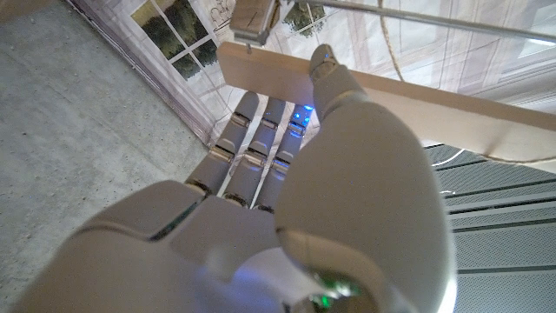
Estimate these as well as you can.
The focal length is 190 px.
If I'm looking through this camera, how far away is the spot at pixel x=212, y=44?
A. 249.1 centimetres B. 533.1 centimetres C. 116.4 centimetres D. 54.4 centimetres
D
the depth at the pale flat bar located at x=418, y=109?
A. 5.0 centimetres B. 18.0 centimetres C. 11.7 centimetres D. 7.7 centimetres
C
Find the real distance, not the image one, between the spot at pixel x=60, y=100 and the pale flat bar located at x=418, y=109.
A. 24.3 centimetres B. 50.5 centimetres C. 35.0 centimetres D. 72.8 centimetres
D
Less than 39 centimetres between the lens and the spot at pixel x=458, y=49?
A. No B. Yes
A
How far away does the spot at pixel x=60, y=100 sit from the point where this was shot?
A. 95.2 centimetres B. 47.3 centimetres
B
